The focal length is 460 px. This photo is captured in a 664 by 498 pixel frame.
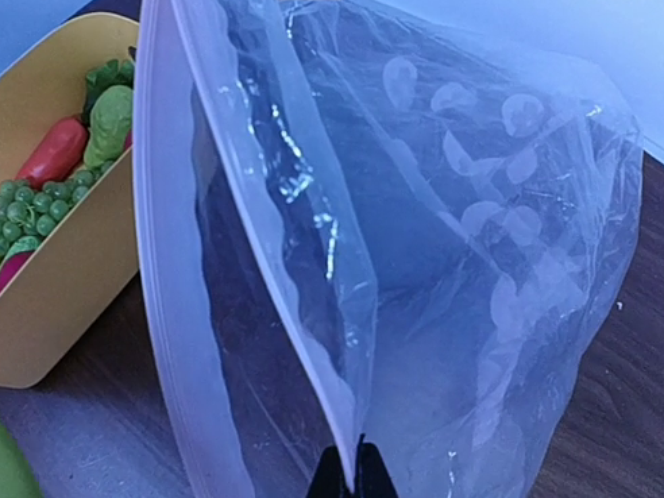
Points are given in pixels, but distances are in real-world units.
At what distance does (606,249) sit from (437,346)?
16.4cm

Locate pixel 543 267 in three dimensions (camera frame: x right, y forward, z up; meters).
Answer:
(0.151, 0.304, -0.015)

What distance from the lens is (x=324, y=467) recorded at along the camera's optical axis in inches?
3.29

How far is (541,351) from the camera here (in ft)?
0.94

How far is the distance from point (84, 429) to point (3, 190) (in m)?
0.22

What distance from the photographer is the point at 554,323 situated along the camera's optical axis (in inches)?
11.54

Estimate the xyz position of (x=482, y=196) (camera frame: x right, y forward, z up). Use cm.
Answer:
(10.8, 31.5, 3.7)

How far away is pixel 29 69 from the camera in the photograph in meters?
0.34

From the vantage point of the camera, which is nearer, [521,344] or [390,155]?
[521,344]

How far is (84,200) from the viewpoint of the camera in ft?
0.81

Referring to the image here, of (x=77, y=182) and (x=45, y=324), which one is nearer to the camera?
(x=45, y=324)

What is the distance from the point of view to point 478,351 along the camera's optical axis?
0.922 feet

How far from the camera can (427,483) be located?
251mm

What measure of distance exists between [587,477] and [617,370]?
0.268 ft

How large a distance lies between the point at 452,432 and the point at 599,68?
0.35m

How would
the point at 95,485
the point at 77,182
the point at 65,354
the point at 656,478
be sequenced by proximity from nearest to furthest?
the point at 656,478 → the point at 95,485 → the point at 65,354 → the point at 77,182

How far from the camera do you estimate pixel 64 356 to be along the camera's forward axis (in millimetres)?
330
